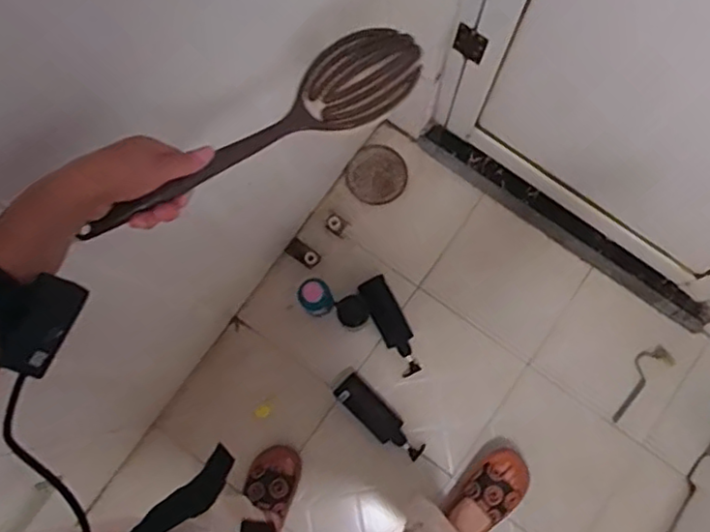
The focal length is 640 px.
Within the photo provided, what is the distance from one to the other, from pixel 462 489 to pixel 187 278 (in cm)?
69.7

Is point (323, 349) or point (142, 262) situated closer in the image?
point (142, 262)

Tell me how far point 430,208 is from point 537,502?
0.68 m

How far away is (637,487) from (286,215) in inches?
36.38

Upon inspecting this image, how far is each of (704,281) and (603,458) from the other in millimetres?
424

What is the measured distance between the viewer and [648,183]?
123.5 centimetres

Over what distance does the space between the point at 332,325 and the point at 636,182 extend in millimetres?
678

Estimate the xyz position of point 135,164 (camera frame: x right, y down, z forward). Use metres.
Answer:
(-0.174, -0.080, 0.505)

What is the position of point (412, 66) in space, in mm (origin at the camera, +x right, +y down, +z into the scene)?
(53, -186, 593)

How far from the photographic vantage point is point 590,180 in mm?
1318

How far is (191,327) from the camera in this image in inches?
48.19

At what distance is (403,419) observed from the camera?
1353mm

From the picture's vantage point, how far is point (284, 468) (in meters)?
1.32

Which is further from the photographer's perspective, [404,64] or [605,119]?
[605,119]

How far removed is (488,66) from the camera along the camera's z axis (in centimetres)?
115.2

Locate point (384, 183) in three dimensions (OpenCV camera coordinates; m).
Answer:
(0.067, -0.187, 1.442)

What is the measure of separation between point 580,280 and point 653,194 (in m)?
0.25

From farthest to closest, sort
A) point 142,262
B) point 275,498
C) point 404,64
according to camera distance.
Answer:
point 275,498 → point 142,262 → point 404,64

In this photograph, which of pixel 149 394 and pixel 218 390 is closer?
pixel 149 394

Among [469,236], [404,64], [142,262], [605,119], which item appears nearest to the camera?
[404,64]

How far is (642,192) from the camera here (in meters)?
1.26

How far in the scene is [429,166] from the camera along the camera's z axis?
1.45m

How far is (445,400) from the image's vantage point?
136.7 cm
